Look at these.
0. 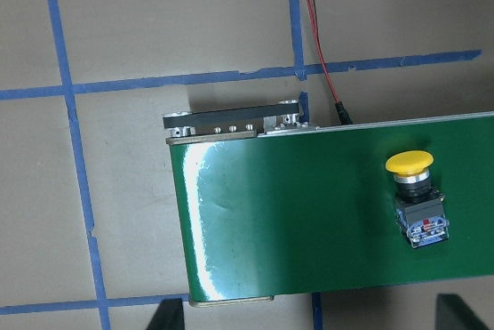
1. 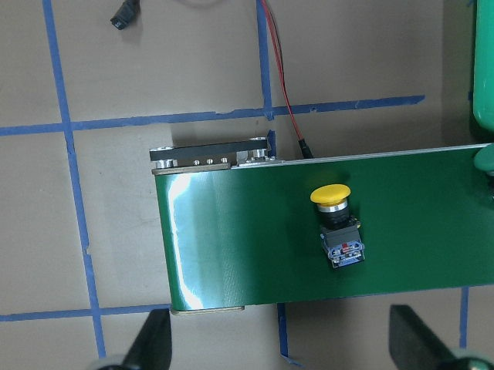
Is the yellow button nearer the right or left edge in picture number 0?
right
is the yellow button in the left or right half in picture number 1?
right
